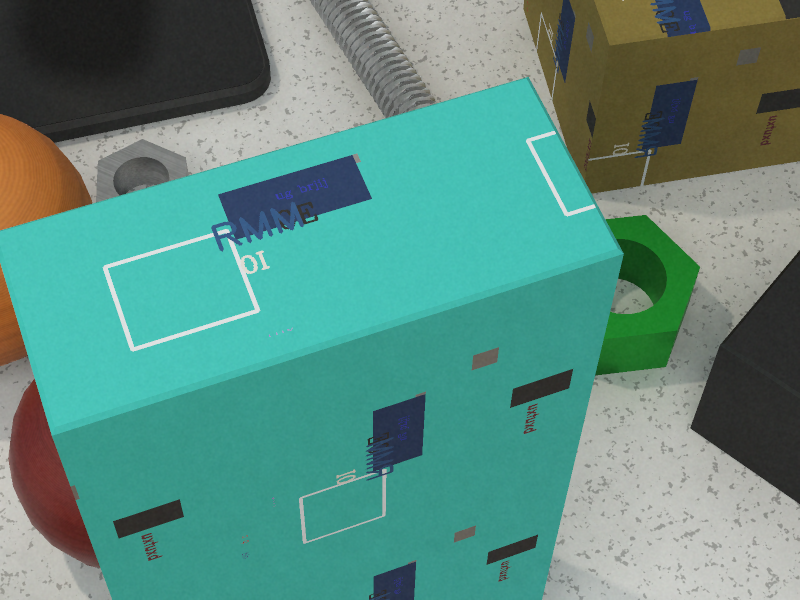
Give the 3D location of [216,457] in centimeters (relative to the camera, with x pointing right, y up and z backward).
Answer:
(-3.0, -2.6, -26.6)

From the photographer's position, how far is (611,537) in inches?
16.97

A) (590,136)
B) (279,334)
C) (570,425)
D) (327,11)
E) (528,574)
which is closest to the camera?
(279,334)

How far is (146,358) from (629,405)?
0.230m

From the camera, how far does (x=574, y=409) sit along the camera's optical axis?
0.302m

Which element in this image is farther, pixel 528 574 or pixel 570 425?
pixel 528 574

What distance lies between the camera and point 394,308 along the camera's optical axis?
9.94 inches

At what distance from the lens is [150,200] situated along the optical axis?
0.862ft

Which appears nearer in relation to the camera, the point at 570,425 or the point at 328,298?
the point at 328,298

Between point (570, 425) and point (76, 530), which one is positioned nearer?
point (570, 425)

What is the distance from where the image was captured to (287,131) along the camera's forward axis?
0.501 m

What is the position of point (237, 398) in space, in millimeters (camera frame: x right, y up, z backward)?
(-25, -15, -252)

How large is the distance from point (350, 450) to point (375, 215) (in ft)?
0.147

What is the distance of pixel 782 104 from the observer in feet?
1.539

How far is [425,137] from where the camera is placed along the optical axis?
270 mm

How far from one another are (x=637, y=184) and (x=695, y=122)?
0.030 meters

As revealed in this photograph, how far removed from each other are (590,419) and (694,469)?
0.102ft

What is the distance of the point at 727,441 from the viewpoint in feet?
1.440

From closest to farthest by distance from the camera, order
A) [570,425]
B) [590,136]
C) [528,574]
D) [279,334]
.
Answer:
[279,334]
[570,425]
[528,574]
[590,136]

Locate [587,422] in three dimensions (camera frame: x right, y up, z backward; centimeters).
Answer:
(5.2, -3.4, -44.9)

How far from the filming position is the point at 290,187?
26.4cm

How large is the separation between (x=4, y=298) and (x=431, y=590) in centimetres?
13.7

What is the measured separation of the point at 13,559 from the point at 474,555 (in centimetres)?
14.2
